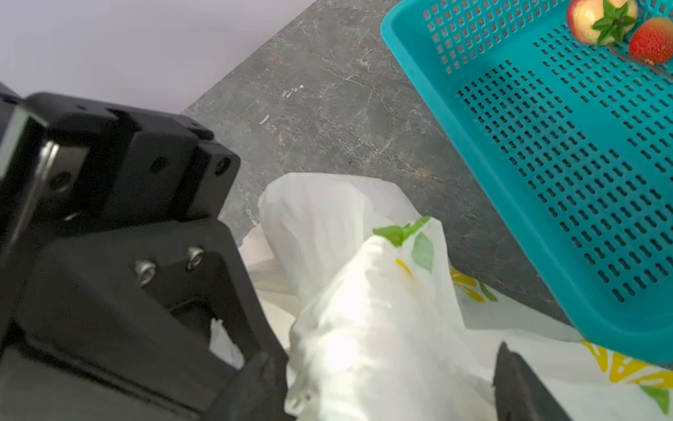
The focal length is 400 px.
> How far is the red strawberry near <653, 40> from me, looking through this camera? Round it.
31 cm.
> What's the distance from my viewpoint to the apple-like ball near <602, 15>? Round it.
33 cm.
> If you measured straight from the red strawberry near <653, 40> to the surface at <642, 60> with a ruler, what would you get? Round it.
2 cm.
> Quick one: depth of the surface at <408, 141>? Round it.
45 cm.
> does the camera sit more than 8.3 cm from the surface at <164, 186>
Yes.
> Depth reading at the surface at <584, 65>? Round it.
37 cm.
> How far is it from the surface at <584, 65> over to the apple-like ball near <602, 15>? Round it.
5 cm.
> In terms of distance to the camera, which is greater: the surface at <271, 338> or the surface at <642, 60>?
The surface at <642, 60>.
